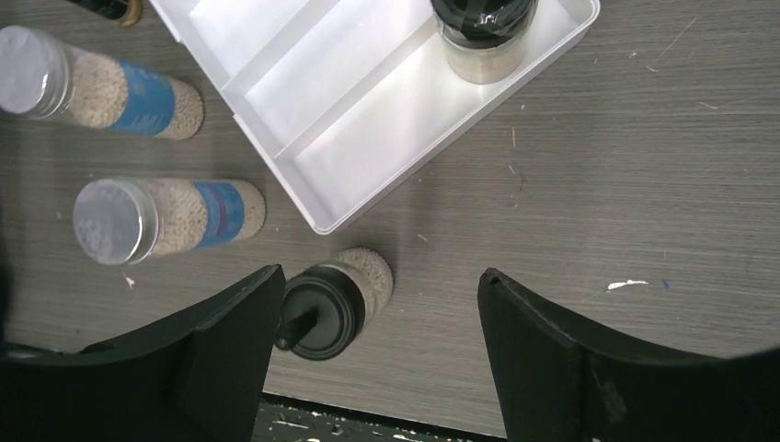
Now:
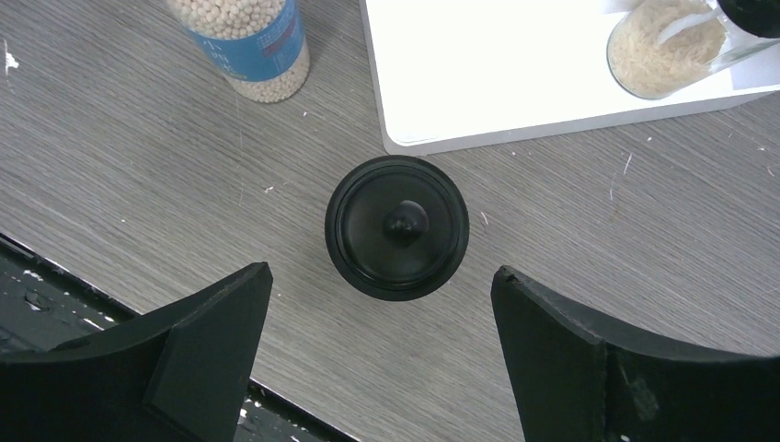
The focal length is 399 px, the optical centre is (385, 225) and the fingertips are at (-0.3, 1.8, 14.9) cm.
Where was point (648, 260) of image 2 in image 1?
[570, 204]
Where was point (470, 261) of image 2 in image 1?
[427, 273]
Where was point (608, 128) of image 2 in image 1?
[484, 119]
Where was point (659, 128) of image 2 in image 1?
[526, 93]
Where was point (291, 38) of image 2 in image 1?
[228, 212]
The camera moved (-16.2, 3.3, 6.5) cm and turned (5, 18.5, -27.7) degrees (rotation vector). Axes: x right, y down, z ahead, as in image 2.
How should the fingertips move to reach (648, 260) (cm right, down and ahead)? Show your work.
In image 1: (570, 204)
Lens distortion: small
Without the rotation = (570, 204) rotated by (-5, -18.5, 27.7) degrees = (417, 290)
Disparity in x = 417 - 648 = -231 px
Pixels from centre = 417 - 385 = 32 px
Depth = (focal length · move right - pixels from centre · move ahead) / disparity = (399 · (-16.2) - 32 · 6.5) / (-231) = (-6463.8 - 208) / (-231) = -6671.8 / (-231) = 28.9 cm
Right of the camera ≈ 19.3 cm
Down from the camera ≈ 2.5 cm
Offset = (right, down, depth) - fingertips = (19.3, 2.5, 28.9) - (-0.3, 1.8, 14.9) = (19.6, 0.7, 14.0) cm
Is that point where the fingertips would close? no
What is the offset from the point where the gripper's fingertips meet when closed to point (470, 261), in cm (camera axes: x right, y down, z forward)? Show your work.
In image 1: (427, 273)
Lens distortion: small
Without the rotation = (427, 273) rotated by (-5, -18.5, 27.7) degrees = (264, 293)
Disparity in x = 264 - 470 = -206 px
Pixels from centre = 264 - 385 = -121 px
Depth = (focal length · move right - pixels from centre · move ahead) / disparity = (399 · (-16.2) - (-121) · 6.5) / (-206) = (-6463.8 - (-786.5)) / (-206) = -5677.3 / (-206) = 27.6 cm
Right of the camera = (x - centre x) · depth / focal length = (470 - 385) · 27.6 / 399 = 5.9 cm
Down from the camera = (y - centre y) · depth / focal length = (261 - 225) · 27.6 / 399 = 2.5 cm
Offset = (right, down, depth) - fingertips = (5.9, 2.5, 27.6) - (-0.3, 1.8, 14.9) = (6.2, 0.7, 12.7) cm
Is that point where the fingertips would close? no
